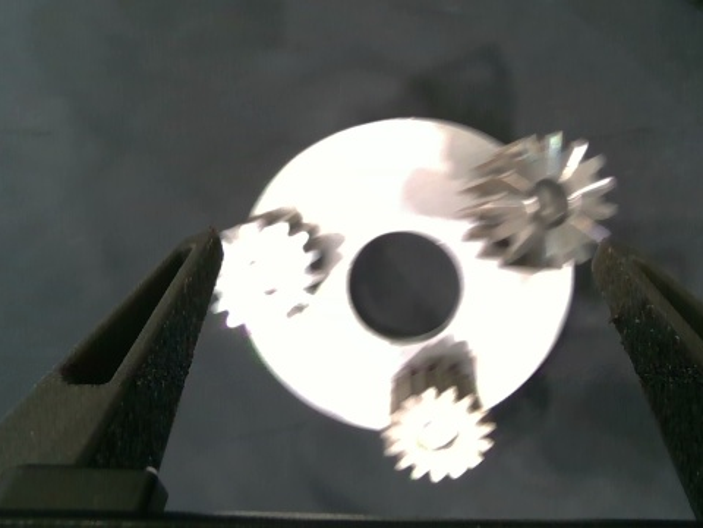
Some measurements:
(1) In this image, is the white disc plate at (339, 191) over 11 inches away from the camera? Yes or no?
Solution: no
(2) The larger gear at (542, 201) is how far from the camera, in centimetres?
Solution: Estimated at 14.8 centimetres.
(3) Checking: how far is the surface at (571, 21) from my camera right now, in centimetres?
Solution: I'd estimate 17.4 centimetres.
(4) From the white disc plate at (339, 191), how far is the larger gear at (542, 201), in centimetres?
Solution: About 7.9 centimetres apart.
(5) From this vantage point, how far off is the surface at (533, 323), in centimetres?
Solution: The surface at (533, 323) sits about 20.1 centimetres away.
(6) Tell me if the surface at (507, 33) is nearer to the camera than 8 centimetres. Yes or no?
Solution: no
